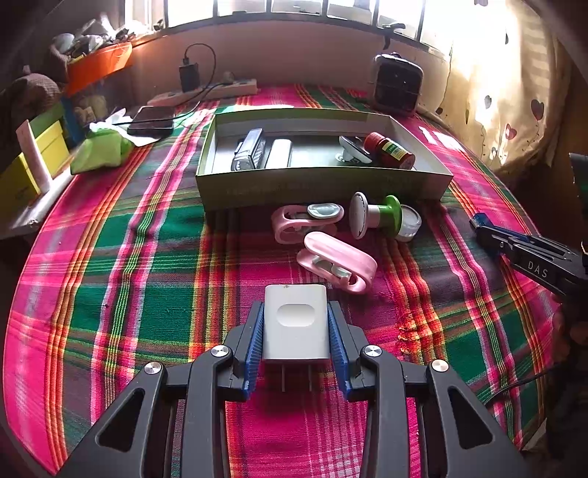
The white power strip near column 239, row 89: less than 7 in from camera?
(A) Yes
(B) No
B

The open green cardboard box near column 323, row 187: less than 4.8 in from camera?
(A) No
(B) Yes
A

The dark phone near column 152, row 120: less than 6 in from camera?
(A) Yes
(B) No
B

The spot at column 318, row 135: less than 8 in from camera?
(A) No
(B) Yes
A

